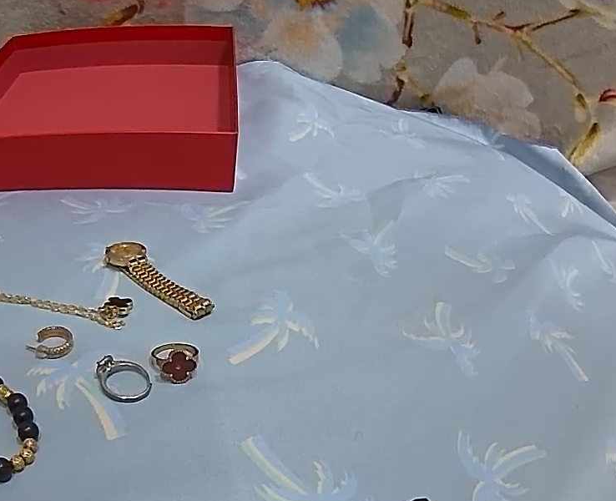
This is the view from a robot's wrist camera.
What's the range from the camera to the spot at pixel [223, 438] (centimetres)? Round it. Approx. 18 cm
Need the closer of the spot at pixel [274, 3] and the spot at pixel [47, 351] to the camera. The spot at pixel [47, 351]
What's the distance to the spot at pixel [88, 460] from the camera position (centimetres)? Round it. Approx. 15 cm
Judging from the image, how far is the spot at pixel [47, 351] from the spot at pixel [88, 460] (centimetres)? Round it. Approx. 6 cm
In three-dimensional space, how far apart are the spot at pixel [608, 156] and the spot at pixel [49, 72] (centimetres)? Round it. Approx. 62 cm
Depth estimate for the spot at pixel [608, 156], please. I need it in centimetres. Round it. Approx. 51 cm
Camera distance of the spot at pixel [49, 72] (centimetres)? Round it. Approx. 50 cm
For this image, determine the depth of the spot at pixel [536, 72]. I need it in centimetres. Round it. Approx. 51 cm
